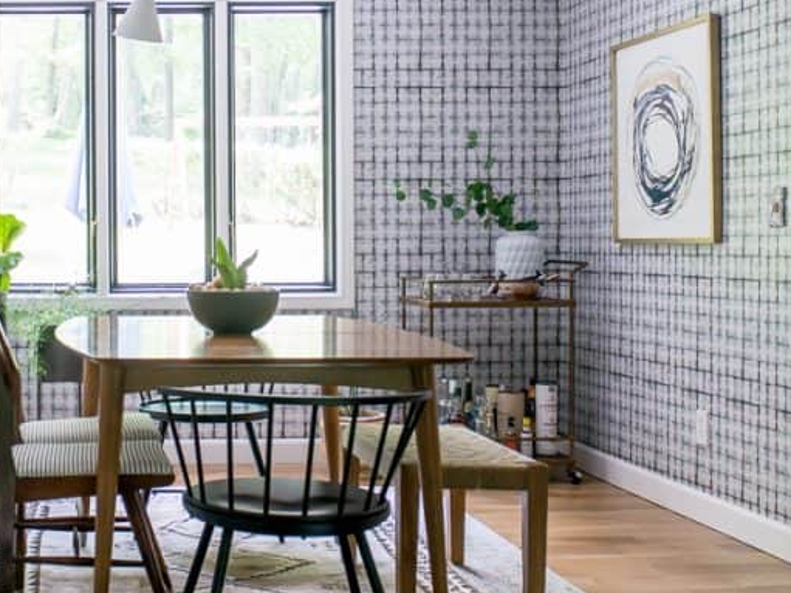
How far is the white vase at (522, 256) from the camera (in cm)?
681.2
